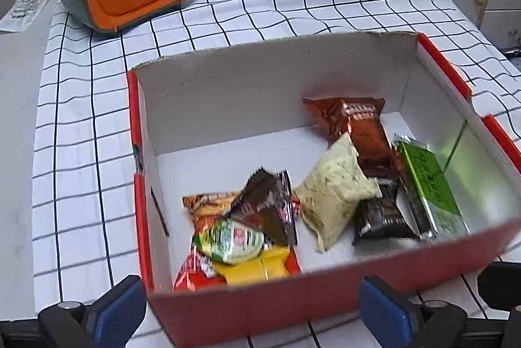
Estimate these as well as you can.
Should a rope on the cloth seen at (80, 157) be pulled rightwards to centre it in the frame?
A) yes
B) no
A) yes
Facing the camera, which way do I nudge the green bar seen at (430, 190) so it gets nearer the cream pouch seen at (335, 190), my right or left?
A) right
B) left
A) right
